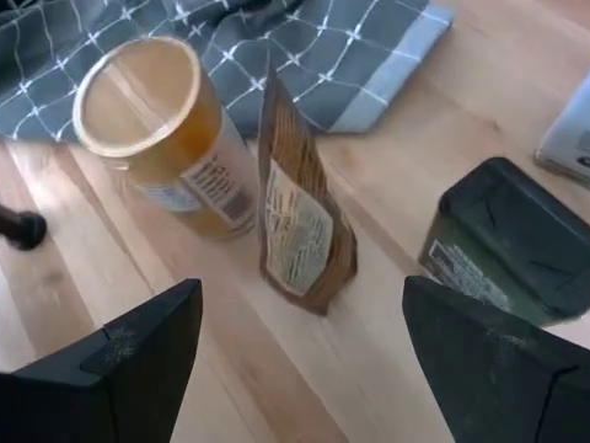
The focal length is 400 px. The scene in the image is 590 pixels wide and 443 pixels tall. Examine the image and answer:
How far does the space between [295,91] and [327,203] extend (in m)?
0.108

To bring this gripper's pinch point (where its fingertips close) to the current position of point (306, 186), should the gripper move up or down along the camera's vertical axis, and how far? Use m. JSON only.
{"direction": "up", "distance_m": 0.035}

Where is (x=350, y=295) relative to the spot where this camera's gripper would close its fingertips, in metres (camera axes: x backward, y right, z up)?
(-0.116, 0.028, -0.022)

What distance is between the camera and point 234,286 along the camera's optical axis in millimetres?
240

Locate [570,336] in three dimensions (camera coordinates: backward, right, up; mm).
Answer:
(-200, 134, -56)

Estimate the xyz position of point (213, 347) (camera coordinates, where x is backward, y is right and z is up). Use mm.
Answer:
(-229, -48, -74)

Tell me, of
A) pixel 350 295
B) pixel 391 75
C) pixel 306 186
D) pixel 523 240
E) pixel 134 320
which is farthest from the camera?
pixel 391 75

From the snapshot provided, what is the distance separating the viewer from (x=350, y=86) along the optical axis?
254 millimetres

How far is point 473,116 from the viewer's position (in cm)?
25.1

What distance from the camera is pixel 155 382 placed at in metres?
0.068

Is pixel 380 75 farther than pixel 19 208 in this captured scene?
No

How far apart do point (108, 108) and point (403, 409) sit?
0.646ft

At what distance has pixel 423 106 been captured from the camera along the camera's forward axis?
0.855 ft

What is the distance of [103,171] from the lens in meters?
0.292

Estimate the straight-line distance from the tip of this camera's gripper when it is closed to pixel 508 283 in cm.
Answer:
8.0

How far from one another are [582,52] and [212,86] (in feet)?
0.762

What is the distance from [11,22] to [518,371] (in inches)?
16.99

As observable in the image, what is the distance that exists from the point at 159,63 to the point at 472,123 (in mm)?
186

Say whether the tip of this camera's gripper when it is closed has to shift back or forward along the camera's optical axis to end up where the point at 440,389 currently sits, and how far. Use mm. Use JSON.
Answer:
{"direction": "back", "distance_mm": 19}

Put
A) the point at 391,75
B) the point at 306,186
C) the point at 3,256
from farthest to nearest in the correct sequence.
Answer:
the point at 3,256 → the point at 391,75 → the point at 306,186

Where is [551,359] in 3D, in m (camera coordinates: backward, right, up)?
(-0.063, 0.039, -0.021)

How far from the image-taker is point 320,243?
0.178 metres

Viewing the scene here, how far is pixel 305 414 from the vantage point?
0.208m

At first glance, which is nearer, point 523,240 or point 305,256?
point 523,240

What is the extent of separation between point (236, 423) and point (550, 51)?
11.48 inches

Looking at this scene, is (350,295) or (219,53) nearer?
(350,295)

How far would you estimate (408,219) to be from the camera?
23.5 cm
